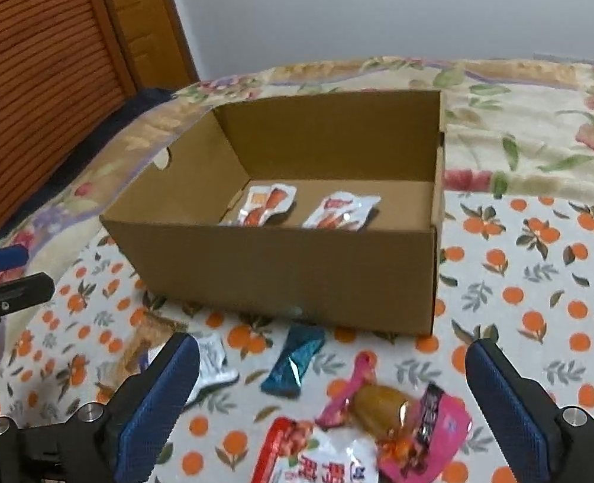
<question>Which one's further back, the spot at column 122, row 146 or the spot at column 157, row 302?</question>
<answer>The spot at column 122, row 146.</answer>
<question>Which one's further back, the spot at column 459, row 128 or the spot at column 468, row 282?</question>
<answer>The spot at column 459, row 128.</answer>
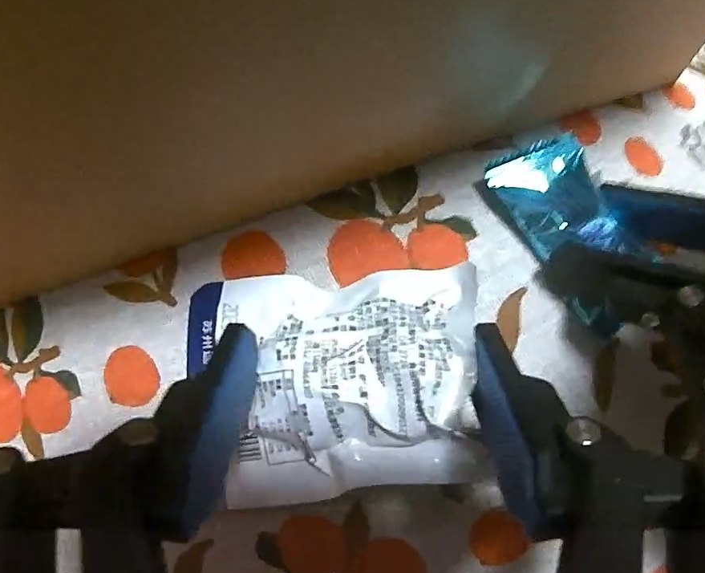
<question>Which one's further back, the spot at column 305, row 119 or the spot at column 506, row 410?</question>
<answer>The spot at column 305, row 119.</answer>
<question>Which one's further back, the spot at column 468, row 157 or the spot at column 22, row 159?</question>
<answer>The spot at column 468, row 157.</answer>
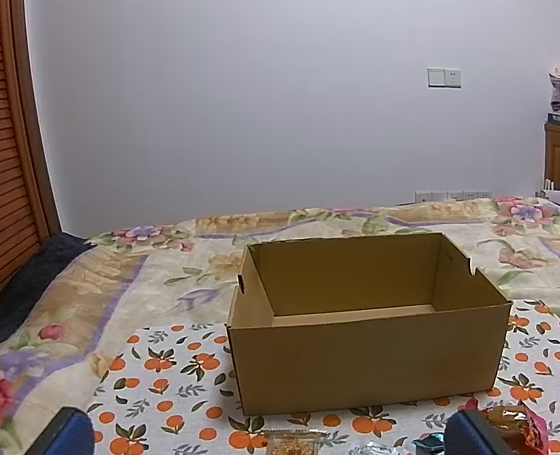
<question>Which one's further back, the spot at column 302, row 293 or the spot at column 464, row 87?</question>
<answer>The spot at column 464, row 87.</answer>
<question>Which one's further back, the spot at column 82, row 193 or the spot at column 458, row 335?</question>
<answer>The spot at column 82, row 193.</answer>
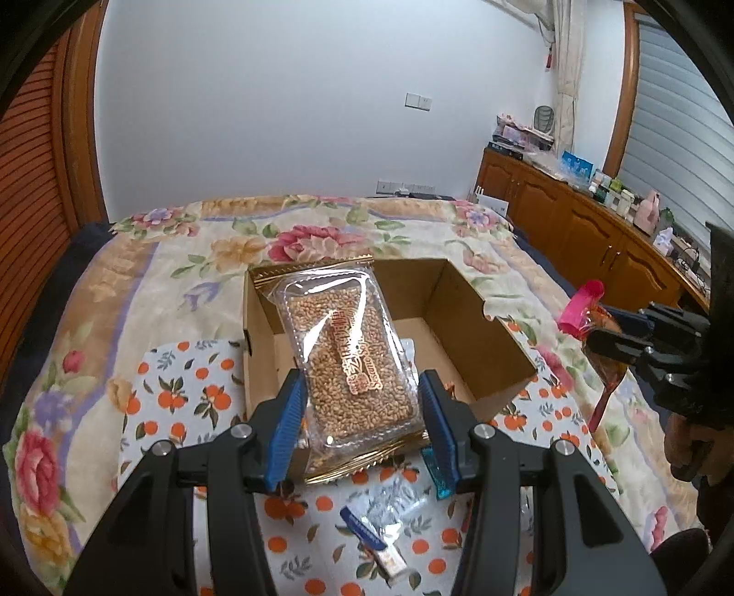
<question>Which one's further back, the spot at column 337, row 537 or the spot at column 594, row 241?</question>
<answer>The spot at column 594, row 241.</answer>
<question>Which one's further back, the spot at column 525, row 435 or the spot at column 138, row 284?</question>
<answer>The spot at column 138, row 284.</answer>
